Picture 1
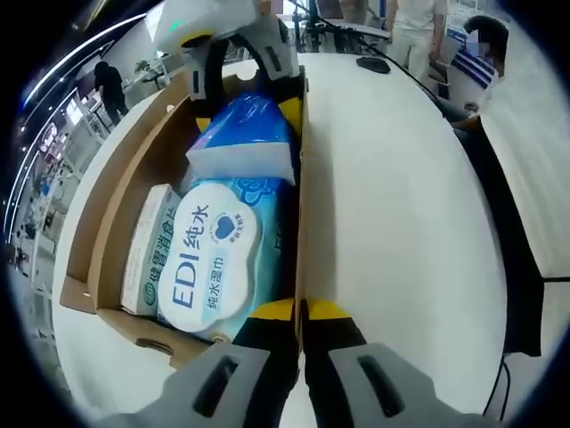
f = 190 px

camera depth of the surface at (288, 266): 14.9 cm
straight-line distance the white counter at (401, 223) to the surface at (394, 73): 49.4 cm
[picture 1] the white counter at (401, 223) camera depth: 17.6 cm
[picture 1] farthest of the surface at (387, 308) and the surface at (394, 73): The surface at (394, 73)
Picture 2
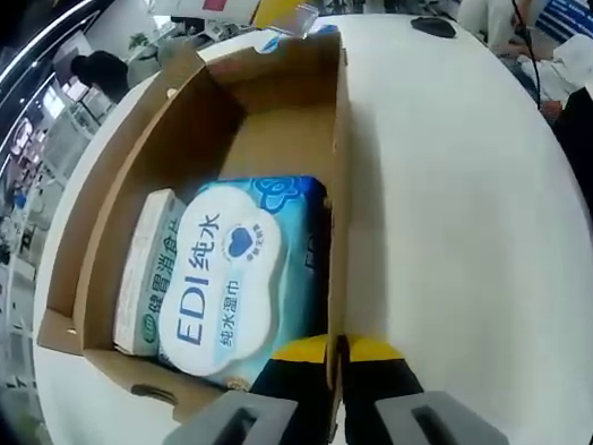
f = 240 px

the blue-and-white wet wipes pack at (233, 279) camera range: 11.6 cm
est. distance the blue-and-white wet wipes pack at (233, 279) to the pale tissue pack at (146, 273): 6.9 cm
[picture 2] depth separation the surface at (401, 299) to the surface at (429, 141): 5.1 cm
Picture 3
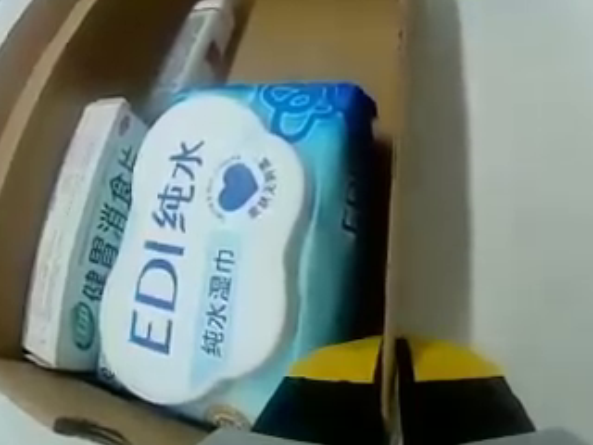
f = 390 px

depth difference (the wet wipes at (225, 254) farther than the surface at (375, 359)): 3.2 cm
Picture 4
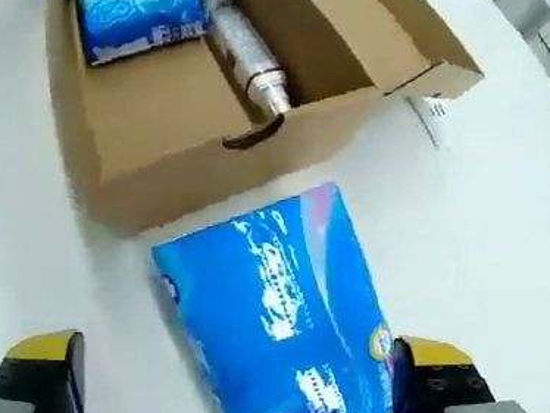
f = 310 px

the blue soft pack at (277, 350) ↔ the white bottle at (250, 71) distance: 17.9 cm
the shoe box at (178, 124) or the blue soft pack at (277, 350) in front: The blue soft pack
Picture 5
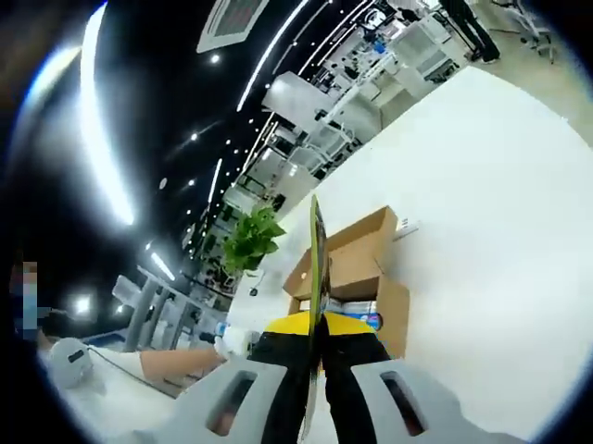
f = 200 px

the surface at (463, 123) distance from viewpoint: 36.4 cm
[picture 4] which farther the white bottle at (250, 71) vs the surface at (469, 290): The surface at (469, 290)
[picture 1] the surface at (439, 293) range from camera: 13.7 cm
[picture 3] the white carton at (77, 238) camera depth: 14.1 cm
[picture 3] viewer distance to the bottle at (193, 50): 20.5 cm
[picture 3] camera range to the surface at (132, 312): 12.6 cm
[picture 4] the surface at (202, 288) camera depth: 12.6 cm
